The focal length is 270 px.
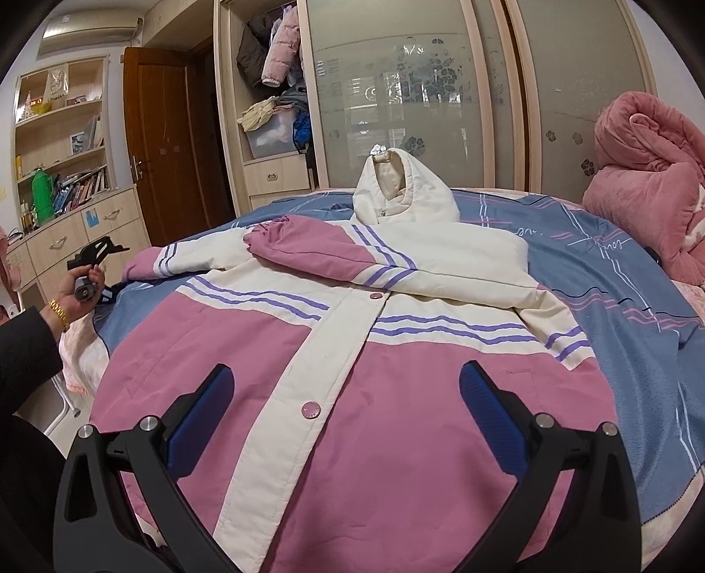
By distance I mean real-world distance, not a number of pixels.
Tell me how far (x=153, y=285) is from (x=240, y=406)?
39.7cm

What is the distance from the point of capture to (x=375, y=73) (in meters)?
0.915

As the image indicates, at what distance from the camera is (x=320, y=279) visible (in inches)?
14.65

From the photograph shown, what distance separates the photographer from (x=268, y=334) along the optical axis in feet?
0.860

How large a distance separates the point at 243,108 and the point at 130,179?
36.93 inches

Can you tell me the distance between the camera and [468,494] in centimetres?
11.9

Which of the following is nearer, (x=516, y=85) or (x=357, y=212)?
(x=357, y=212)

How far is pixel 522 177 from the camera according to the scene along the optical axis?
3.110ft

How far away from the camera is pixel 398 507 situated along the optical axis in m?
0.124

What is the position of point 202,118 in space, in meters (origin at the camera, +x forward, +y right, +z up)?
(1.830, -1.314, 1.523)

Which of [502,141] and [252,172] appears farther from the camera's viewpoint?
[252,172]

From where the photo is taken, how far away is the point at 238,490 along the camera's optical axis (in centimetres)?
14.1

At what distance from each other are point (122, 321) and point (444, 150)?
3.997 feet

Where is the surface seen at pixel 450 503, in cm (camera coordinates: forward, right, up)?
(11.8, 6.2, -13.1)

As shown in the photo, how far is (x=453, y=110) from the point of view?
0.900m

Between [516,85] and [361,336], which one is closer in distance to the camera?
[361,336]

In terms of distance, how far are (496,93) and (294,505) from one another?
1350 mm

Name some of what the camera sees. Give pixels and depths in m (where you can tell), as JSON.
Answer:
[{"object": "pink blanket", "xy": [647, 186]}, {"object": "jacket", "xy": [353, 361], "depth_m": 0.226}]
